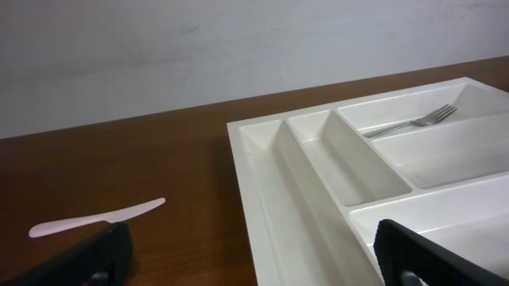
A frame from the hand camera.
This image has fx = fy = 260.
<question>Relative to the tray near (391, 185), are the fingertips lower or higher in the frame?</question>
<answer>lower</answer>
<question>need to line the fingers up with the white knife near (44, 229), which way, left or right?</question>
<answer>left</answer>
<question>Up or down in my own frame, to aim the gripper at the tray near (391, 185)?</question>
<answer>down</answer>
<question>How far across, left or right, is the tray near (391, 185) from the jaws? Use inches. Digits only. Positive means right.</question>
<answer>6.0</answer>
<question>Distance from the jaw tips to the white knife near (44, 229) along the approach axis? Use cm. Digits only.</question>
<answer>18.1</answer>
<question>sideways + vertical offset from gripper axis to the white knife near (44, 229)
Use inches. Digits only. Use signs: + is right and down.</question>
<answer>[-10.9, 7.0]</answer>
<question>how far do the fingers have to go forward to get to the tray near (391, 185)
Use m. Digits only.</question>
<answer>0.167</answer>
